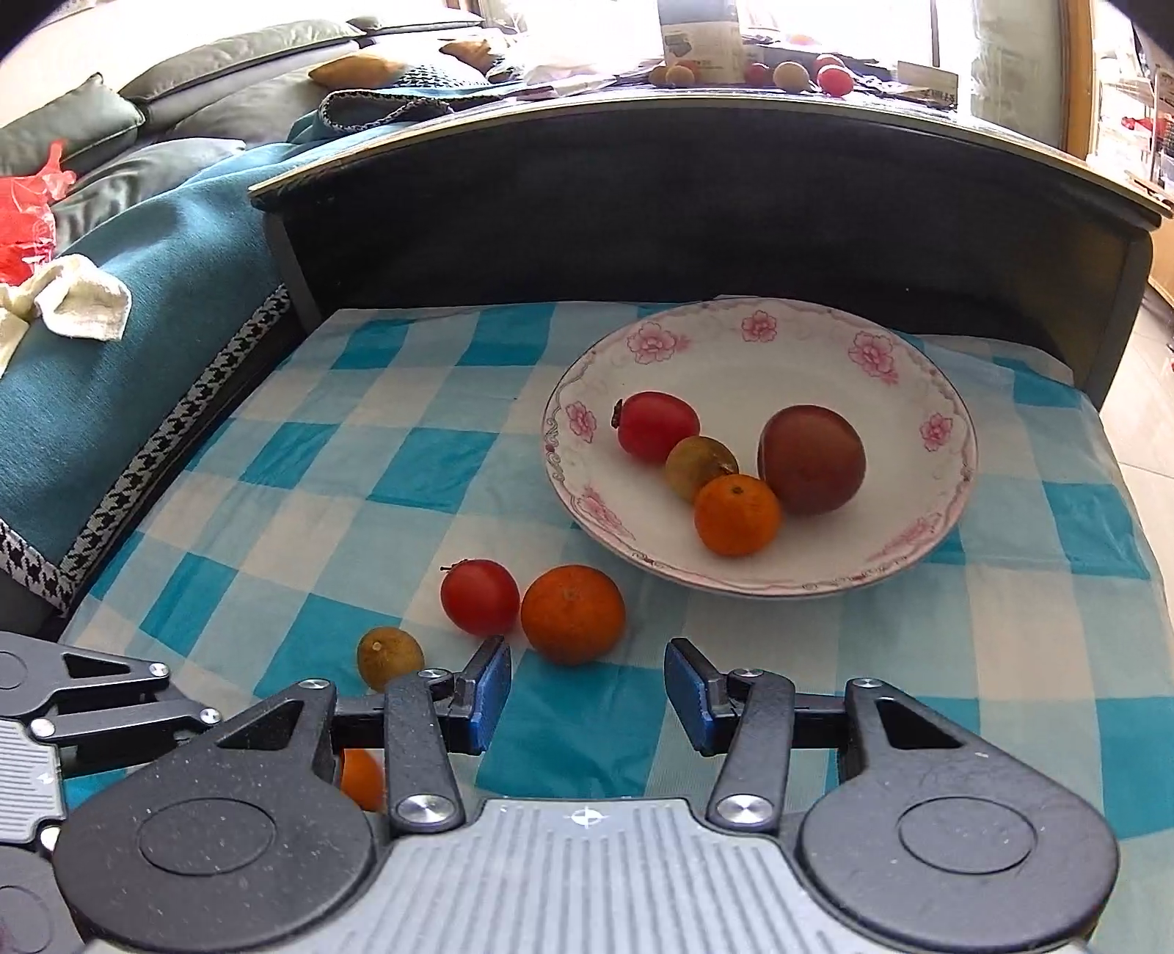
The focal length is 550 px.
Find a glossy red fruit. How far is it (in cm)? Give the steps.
Pixel: (654, 422)
Opposite edges: (623, 447), (680, 399)
Size in the image = sqrt((680 - 623)^2 + (447 - 399)^2) = 75 px
True size: about 3.2 cm
Distance = focal length * true size / size in the image = 550 * 3.2 / 75 = 23.5 cm
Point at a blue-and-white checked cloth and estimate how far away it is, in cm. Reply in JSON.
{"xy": [385, 459], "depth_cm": 28.5}
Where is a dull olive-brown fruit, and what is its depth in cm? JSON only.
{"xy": [389, 654], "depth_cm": 18.1}
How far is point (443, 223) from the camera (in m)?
0.323
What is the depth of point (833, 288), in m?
0.279
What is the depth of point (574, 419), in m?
0.240
